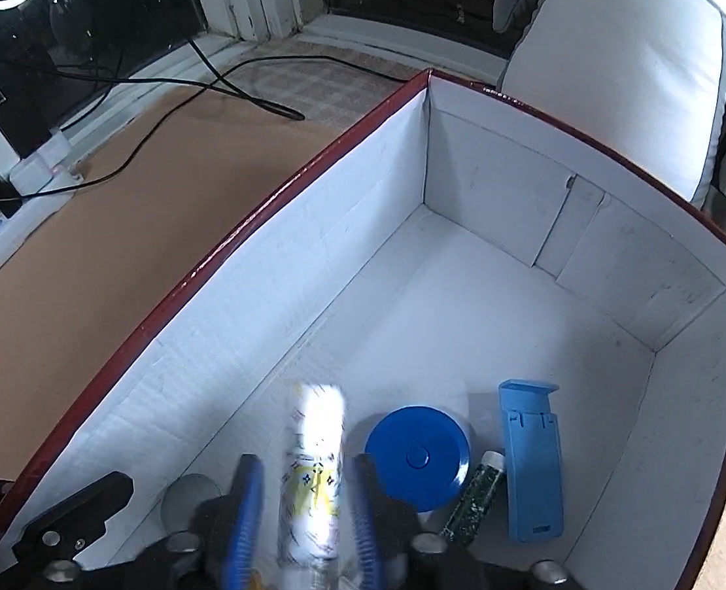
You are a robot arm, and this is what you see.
[request] Which one is deeper in the image, the spot at pixel [500, 316] or the blurred white tube seen at [313, 484]? Reply in plain English.
[reply] The spot at pixel [500, 316] is the more distant one.
[request] Is the separation between the spot at pixel [182, 326] and the camera under 60 millimeters? Return a boolean.
[reply] False
[request] Depth reading at the blue disc seen at [418, 458]? Reply in plain English.
[reply] It's roughly 170 millimeters from the lens.
[request] Is the spot at pixel [509, 190] more than 100 millimeters from where the picture was taken? Return a boolean.
[reply] True
[request] Does the spot at pixel [29, 308] lie beyond 500 millimeters of the camera? Return a boolean.
[reply] False
[request] distance from camera to the spot at pixel [558, 263]? Reply in plain English.
[reply] Somewhere near 225 millimeters.
